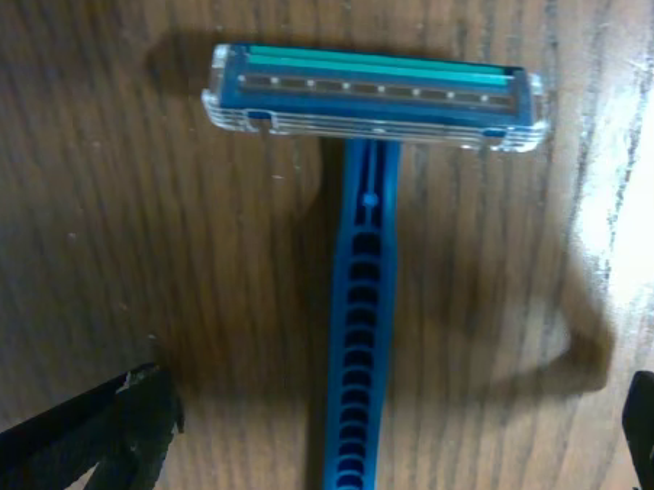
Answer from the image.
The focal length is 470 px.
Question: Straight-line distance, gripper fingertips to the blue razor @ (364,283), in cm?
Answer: About 3.1cm from the blue razor @ (364,283).

